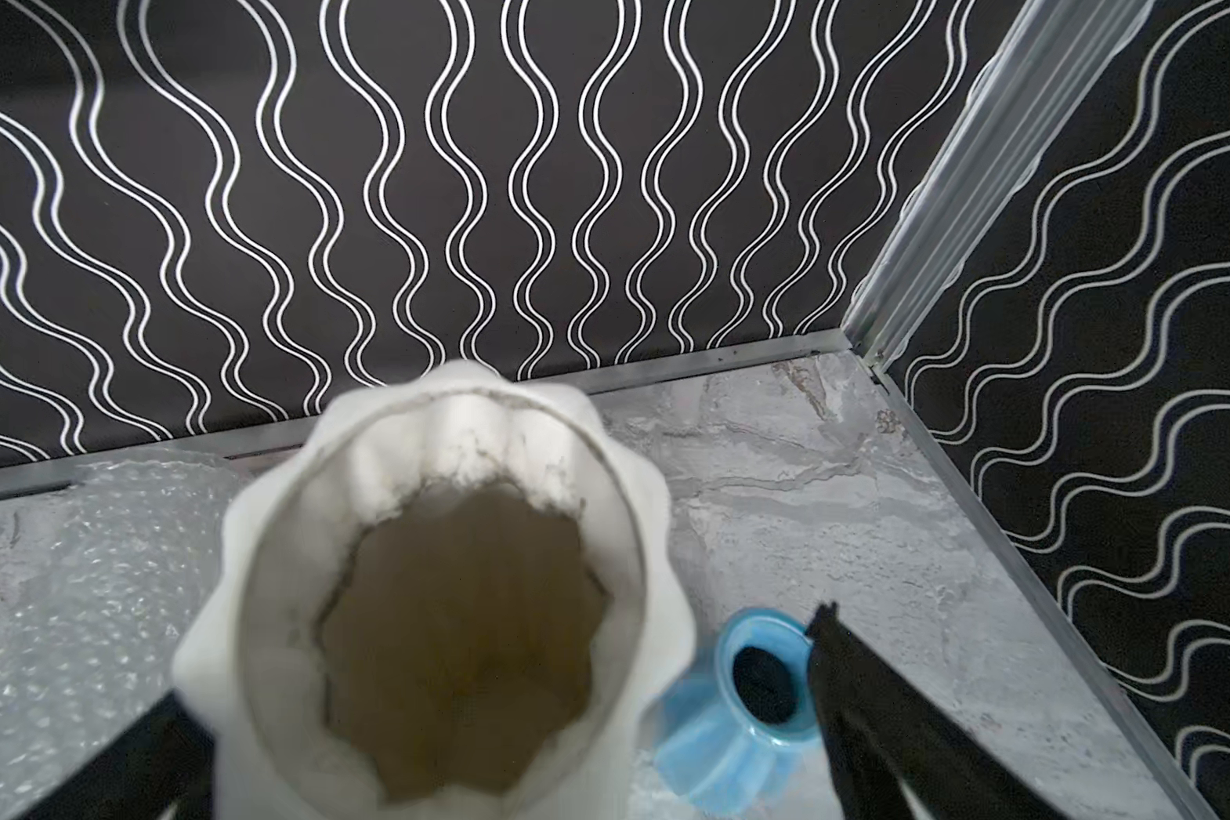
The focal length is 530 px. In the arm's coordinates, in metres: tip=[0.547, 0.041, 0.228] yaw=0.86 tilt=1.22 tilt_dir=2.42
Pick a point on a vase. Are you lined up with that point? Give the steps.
Vase: pixel (736, 712)
Where the gripper would land if lowered vertically: (548, 802)
Gap right in the image ~ 0.057 m
Gap up in the image ~ 0.008 m
Image right, in the arm's axes = (cos(yaw), sin(yaw)) = (cos(0.86), sin(0.86)) = (0.652, 0.758)
Image up, in the arm's axes = (-sin(yaw), cos(yaw)) = (-0.758, 0.652)
Move = gap right * image right + gap up * image up = 0.057 * (0.652, 0.758) + 0.008 * (-0.758, 0.652) = (0.031, 0.048) m
Goal = tip + move = (0.547, 0.041) + (0.031, 0.048) = (0.578, 0.089) m
Distance to move = sqrt(0.031**2 + 0.048**2) = 0.057 m
Lined up (within 0.02 m)? 0.057 >= 0.02, so no
